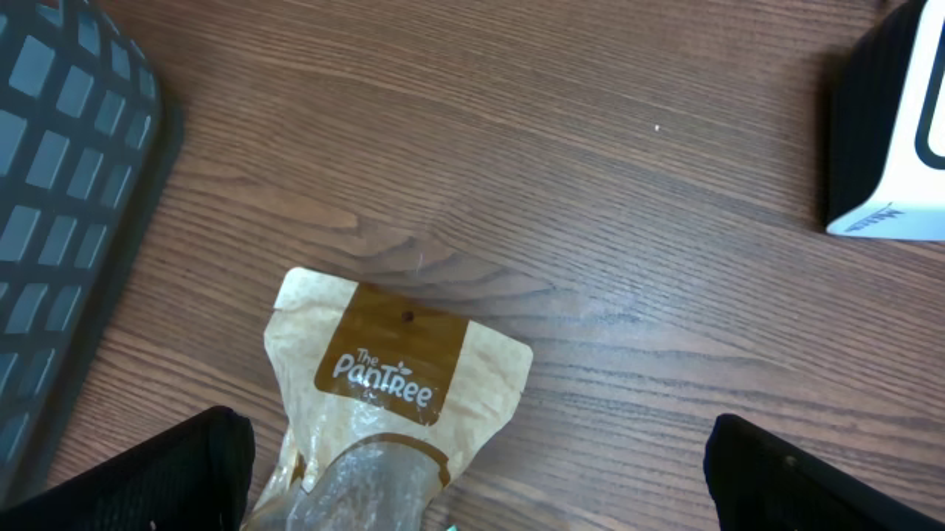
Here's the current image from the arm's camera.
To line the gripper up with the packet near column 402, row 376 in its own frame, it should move 3.7 centimeters left and 9.1 centimeters down.
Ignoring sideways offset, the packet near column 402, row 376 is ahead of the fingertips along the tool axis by 13.0 centimeters.
